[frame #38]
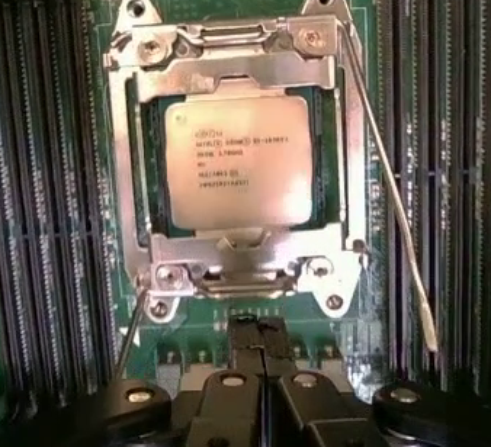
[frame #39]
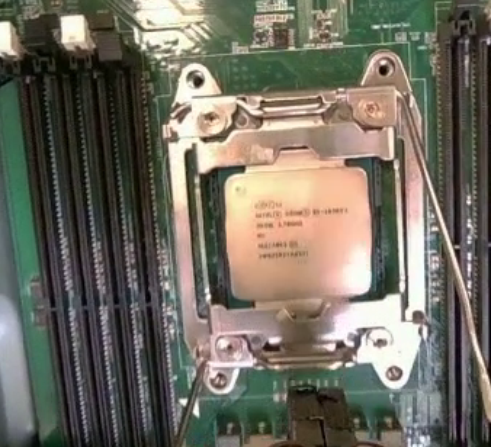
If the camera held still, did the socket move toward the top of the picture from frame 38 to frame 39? No.
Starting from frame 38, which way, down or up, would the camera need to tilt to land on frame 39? Up.
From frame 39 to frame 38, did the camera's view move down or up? Down.
